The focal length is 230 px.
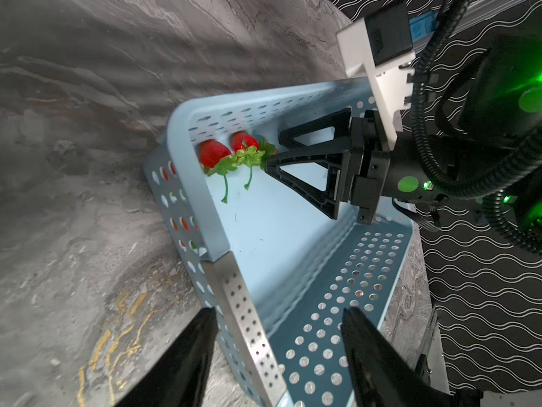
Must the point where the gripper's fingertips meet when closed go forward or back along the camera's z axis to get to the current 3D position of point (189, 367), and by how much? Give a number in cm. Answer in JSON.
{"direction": "back", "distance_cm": 2.2}

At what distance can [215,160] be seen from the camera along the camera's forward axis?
181 millimetres

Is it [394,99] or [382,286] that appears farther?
[382,286]

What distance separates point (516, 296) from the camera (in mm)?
566

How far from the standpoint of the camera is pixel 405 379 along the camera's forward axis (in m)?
0.06

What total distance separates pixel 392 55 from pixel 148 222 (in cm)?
20.5

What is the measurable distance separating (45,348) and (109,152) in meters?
0.10

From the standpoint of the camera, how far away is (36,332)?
0.12 metres

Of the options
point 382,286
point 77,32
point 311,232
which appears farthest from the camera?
point 311,232

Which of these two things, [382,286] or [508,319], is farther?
[508,319]

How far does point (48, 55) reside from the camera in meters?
0.13

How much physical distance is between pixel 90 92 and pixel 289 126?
18.1cm

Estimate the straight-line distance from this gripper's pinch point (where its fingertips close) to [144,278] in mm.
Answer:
108

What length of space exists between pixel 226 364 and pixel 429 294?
70.4cm

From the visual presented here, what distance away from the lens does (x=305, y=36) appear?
0.32 metres

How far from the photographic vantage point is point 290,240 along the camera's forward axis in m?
0.26

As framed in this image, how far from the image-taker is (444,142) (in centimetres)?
18.8

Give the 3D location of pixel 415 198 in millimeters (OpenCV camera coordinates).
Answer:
(133, -5, 202)

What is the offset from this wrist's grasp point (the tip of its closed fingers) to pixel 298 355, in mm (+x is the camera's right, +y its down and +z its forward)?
(20, 79, 107)

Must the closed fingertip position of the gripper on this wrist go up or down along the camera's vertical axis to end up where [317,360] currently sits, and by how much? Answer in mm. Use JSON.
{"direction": "down", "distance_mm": 78}

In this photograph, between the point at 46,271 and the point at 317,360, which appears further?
the point at 317,360

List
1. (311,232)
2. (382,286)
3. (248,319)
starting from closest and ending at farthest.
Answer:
(248,319)
(382,286)
(311,232)

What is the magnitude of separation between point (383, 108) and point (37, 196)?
231 mm

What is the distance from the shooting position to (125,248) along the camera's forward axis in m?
0.15

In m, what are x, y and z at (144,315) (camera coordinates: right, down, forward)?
(-0.082, 0.069, 0.157)

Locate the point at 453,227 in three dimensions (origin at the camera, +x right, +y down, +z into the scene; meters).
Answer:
(0.534, 0.064, 0.641)

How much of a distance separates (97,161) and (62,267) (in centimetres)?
5.9
